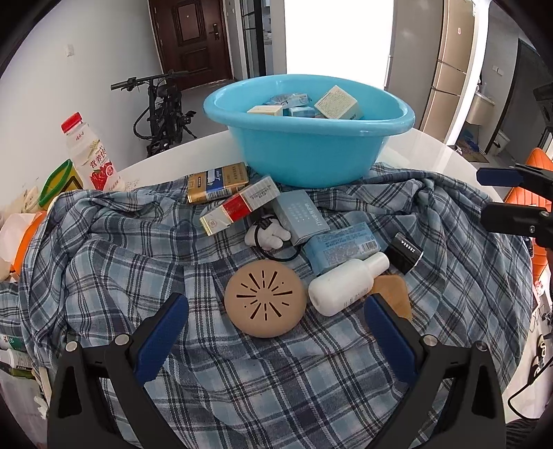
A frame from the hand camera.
- What's the minimum gripper opening that fits around the round tan disc at x=264, y=303? Roughly is fine.
- ~8 centimeters
- Tell me the distance between the camera and the round tan disc at x=264, y=303. Roughly is fine.
- ~20 centimeters
- Looking at this photo, what's the depth of the white bottle at x=346, y=283? Roughly is fine.
- ~18 centimeters
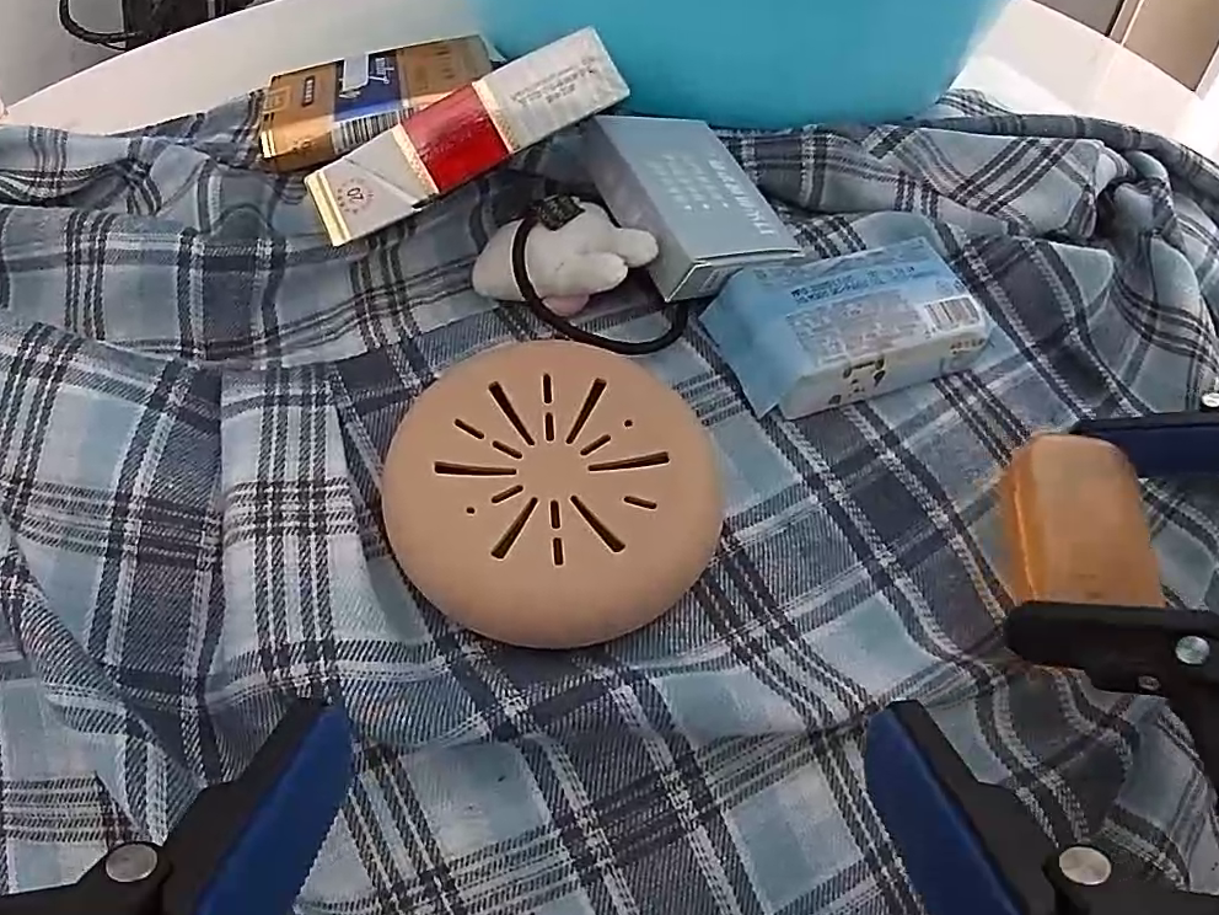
- Tell me the distance between the camera and the grey-blue box at x=697, y=202. Roughly is fine.
- ~21 centimeters
- Looking at this photo, what's the depth of the bar at x=1078, y=522? Roughly is fine.
- ~17 centimeters
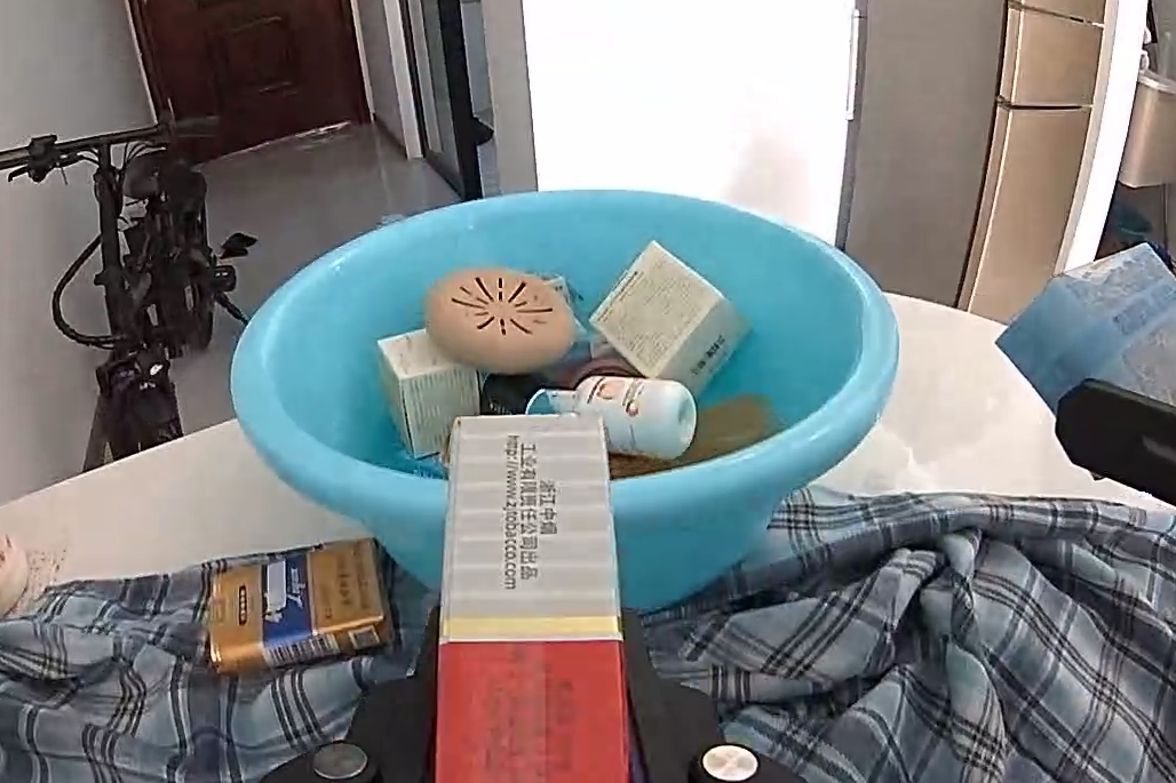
- Tell me the distance between the camera and the tan round disc at x=498, y=322. Roughly is fine.
- ~36 centimeters
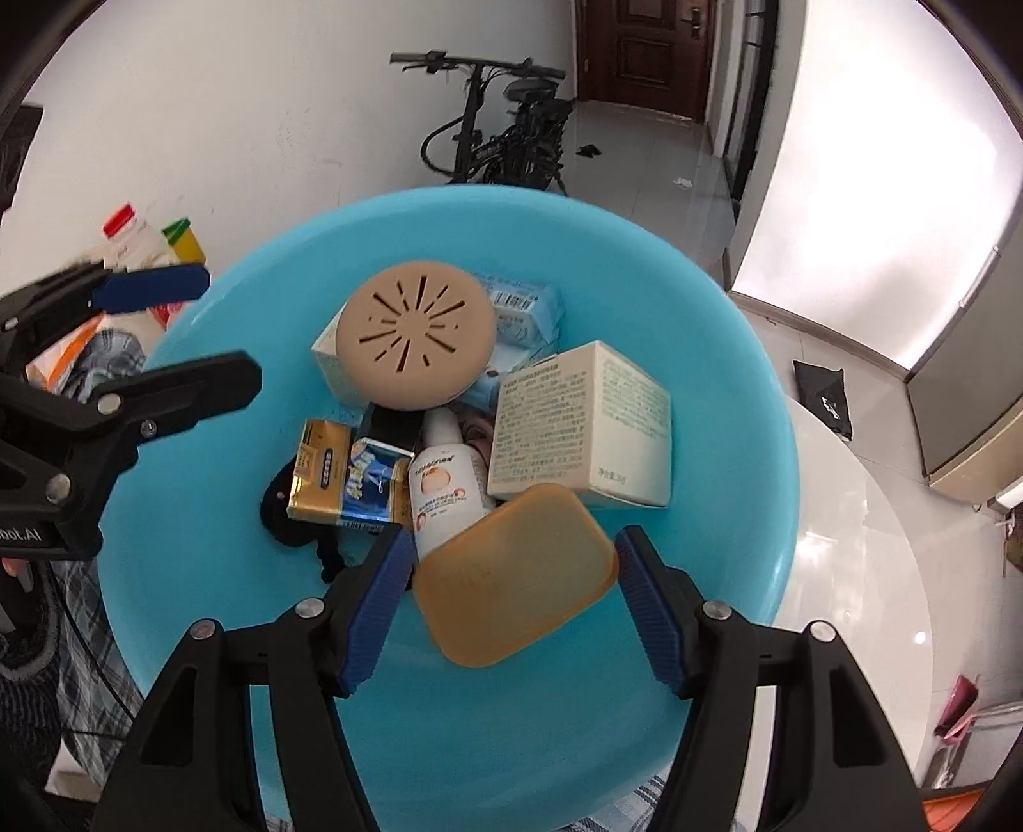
- Tell me the distance between the camera and the big blue plastic bowl at x=736, y=359. Roughly is fine.
- ~14 centimeters
